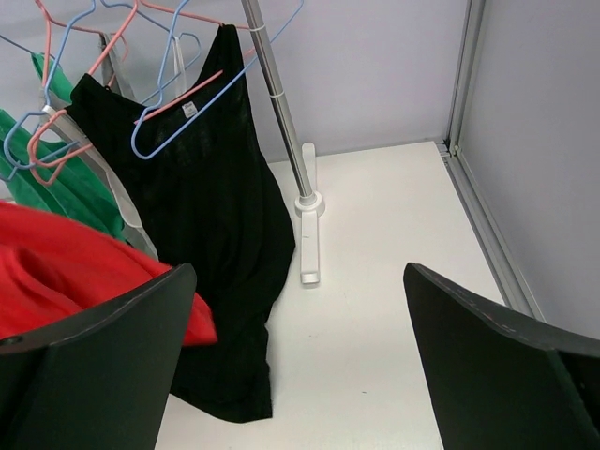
Estimate depth: the spot at pixel (243,151). In centimetres, please.

~60.5 centimeters

Looking at this photo, what's the depth of the spot at pixel (56,412), in centimetres?

~6.8 centimeters

Say how far the spot at pixel (460,260) is from the spot at pixel (140,131). In centimetres, please.

~51.3 centimeters

The spot at pixel (460,260) — depth, in centimetres?

~59.6 centimeters

Which sits closer to the camera, the spot at pixel (140,131) or the spot at pixel (88,221), in this frame?

the spot at pixel (140,131)

